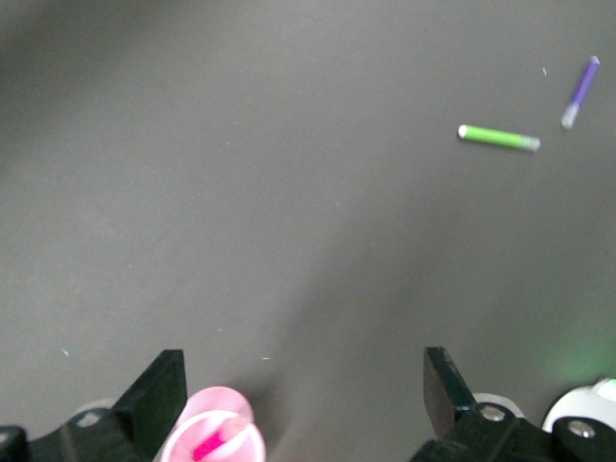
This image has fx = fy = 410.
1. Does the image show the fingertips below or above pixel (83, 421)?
above
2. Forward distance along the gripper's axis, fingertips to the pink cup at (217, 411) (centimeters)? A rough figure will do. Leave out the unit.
21
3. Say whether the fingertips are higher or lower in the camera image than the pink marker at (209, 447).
higher
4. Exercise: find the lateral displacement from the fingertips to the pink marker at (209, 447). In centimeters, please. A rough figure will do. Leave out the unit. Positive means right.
-11
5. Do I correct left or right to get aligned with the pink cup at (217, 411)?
left
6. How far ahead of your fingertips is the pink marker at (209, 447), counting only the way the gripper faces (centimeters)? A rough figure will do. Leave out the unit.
23
